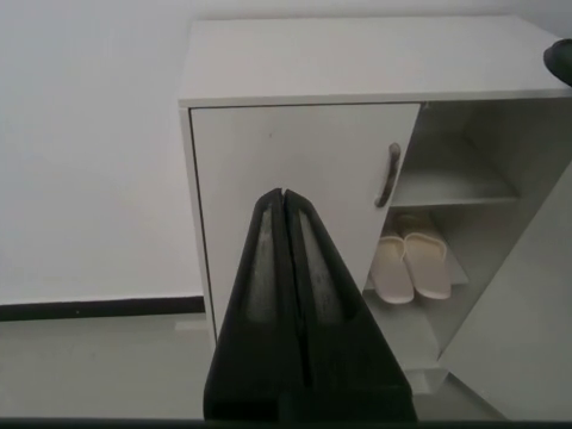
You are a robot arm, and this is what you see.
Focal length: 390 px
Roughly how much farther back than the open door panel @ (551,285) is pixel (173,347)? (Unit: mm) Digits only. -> 359
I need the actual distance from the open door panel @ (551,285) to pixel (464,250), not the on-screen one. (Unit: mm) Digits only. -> 179
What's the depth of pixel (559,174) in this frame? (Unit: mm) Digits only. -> 544
